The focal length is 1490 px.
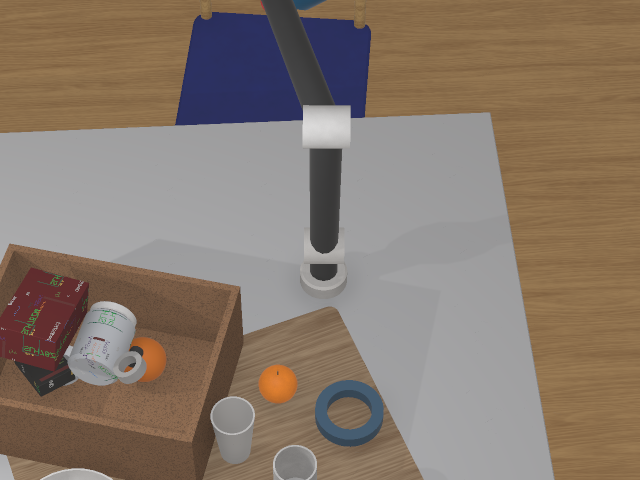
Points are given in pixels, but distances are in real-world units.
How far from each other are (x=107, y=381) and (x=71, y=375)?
0.272ft

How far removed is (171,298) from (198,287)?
69 mm

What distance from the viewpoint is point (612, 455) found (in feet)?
11.44

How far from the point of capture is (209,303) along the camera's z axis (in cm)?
250.0

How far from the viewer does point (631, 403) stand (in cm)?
357.3

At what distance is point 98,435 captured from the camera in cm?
233.3

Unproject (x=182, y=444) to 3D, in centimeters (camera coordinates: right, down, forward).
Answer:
(-21.1, 31.4, 229.5)

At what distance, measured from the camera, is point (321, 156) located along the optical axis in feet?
7.35

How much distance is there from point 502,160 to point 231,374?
168.7 centimetres

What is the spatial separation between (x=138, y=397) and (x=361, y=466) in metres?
0.40

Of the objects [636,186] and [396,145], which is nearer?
[396,145]

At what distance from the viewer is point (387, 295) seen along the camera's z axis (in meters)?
2.66

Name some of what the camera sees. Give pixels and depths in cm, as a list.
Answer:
- jar (102, 342): 242.5 cm

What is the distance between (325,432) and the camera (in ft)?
8.11

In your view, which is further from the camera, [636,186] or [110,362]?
[636,186]

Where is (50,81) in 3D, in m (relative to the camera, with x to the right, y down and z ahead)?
(-0.756, -0.444, 4.189)

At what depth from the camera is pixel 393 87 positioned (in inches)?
164.76

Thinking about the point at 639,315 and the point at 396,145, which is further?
the point at 639,315
